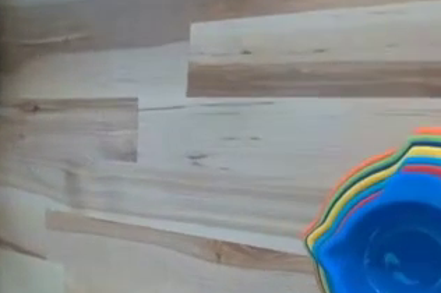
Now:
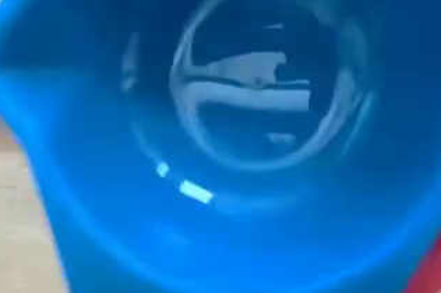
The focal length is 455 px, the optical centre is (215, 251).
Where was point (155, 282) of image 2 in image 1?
out of view
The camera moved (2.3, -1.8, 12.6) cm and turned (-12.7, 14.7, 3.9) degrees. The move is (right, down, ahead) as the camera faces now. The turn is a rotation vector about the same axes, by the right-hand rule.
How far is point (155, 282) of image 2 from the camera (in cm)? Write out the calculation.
Same point in image 1: out of view, so can't triangulate
Estimated depth ≈ 6.2 cm
